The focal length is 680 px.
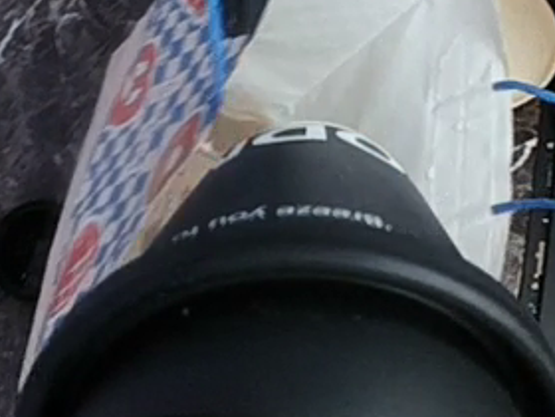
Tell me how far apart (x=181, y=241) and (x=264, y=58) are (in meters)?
0.31

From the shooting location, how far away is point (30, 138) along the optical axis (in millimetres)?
629

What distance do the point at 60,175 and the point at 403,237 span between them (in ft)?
1.83

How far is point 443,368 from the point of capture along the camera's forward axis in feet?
0.26

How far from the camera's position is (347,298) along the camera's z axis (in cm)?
8.8

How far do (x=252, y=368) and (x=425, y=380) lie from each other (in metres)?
0.02

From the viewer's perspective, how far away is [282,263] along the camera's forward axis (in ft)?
0.28

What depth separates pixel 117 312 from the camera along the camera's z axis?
8.8cm

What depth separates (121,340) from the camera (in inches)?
3.54

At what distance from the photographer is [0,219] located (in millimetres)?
591

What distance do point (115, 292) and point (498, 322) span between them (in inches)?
1.99

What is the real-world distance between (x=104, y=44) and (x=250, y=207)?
0.62m

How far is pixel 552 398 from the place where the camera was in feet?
0.29

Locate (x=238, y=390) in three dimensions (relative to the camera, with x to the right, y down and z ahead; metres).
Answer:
(-0.004, 0.021, 0.076)

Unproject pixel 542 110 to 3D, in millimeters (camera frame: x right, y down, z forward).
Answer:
(243, -88, 587)

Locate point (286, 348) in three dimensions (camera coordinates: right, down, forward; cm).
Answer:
(0.1, 1.7, 8.0)

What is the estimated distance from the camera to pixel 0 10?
713 millimetres
